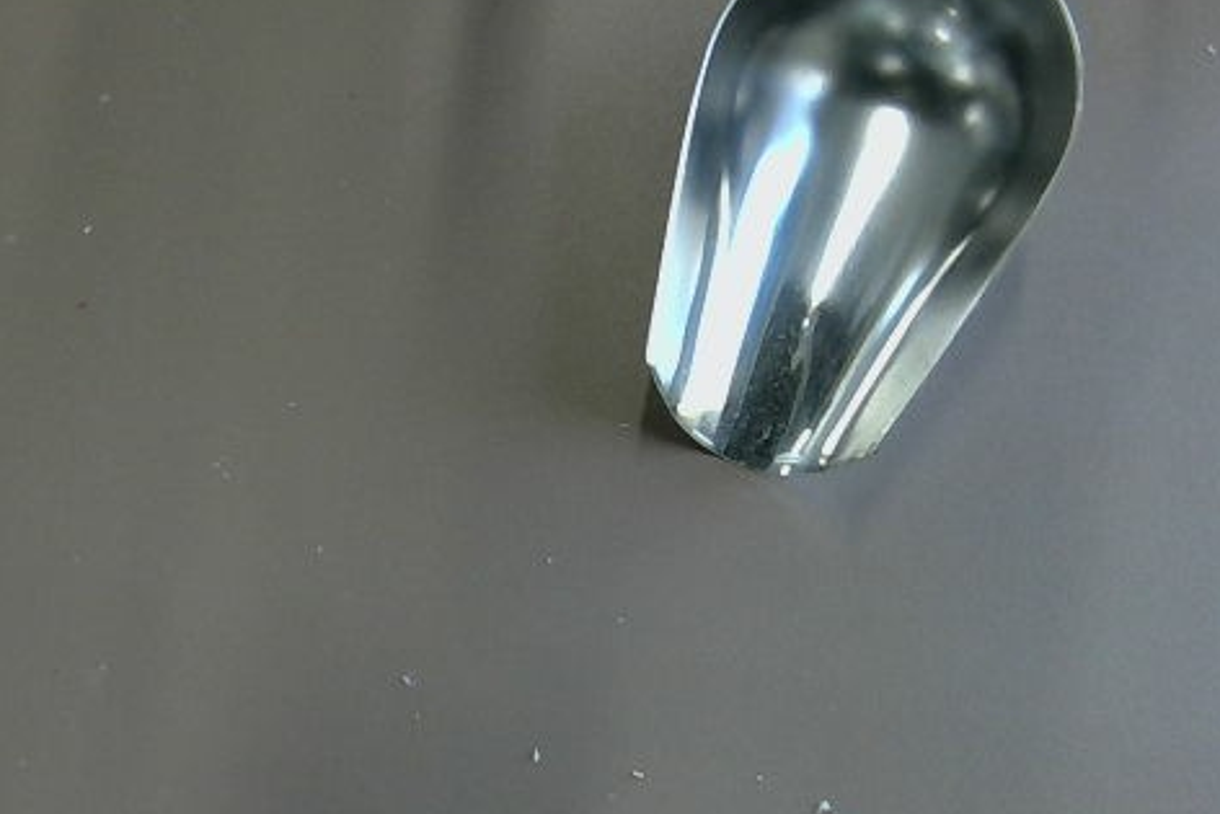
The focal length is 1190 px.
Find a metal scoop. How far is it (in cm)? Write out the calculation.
Position in the image: (890, 86)
Endpoints: (692, 111), (999, 265)
Apparent size = sqrt((999 - 692)^2 + (265 - 111)^2) = 343 px
Real size ≈ 9.1 cm
Distance = focal length * real size / apparent size = 1190 * 9.1 / 343 = 31.6 cm
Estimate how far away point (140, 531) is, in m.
0.352
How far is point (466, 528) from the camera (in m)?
0.345
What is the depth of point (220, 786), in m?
0.342
